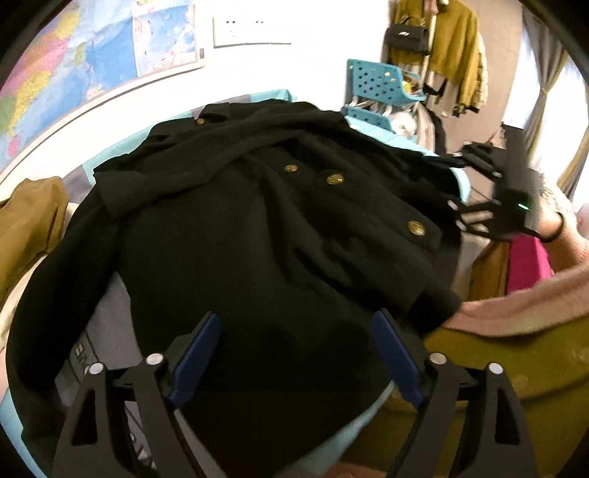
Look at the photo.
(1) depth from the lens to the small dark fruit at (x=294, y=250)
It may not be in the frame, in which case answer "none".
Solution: none
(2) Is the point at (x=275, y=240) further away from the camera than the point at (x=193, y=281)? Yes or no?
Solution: yes
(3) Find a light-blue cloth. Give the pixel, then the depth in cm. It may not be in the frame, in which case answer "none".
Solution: (x=130, y=145), 30.1 centimetres
